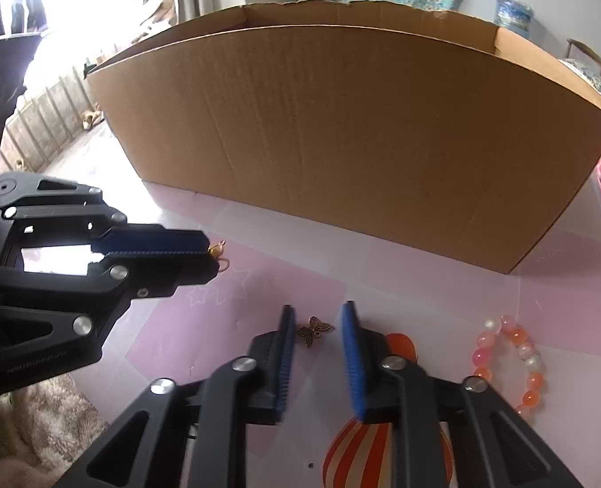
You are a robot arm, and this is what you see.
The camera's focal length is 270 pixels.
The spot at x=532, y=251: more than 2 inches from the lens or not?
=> Yes.
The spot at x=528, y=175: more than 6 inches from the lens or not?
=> No.
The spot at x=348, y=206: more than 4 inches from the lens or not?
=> Yes.
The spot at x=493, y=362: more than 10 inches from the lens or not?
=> No.
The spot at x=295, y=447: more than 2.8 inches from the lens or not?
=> Yes.
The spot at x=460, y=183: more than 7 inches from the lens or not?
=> No.
